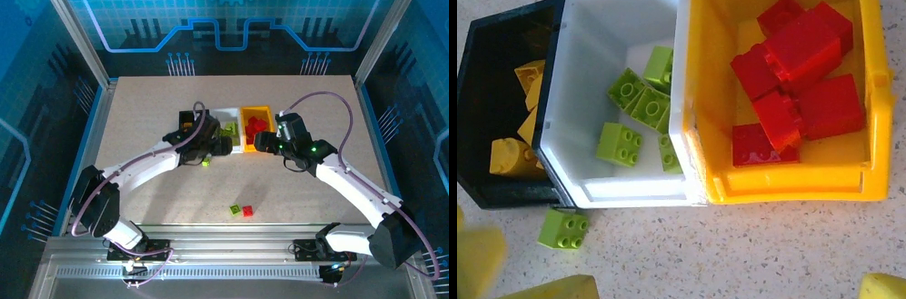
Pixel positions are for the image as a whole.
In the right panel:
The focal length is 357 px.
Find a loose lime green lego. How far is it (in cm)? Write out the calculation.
Pixel: (563, 229)
Edges: (543, 223), (583, 236)
Apparent size = sqrt((583 - 543)**2 + (236 - 223)**2) = 42 px
Real size ~ 3.6 cm
Depth = focal length * real size / apparent size = 357 * 3.6 / 42 = 30.6 cm
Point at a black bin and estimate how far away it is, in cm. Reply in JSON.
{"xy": [493, 75], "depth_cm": 35.5}
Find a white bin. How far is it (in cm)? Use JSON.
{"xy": [611, 30], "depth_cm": 33.6}
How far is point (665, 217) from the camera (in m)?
0.304
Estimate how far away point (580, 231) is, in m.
0.322
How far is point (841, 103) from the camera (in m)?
0.238
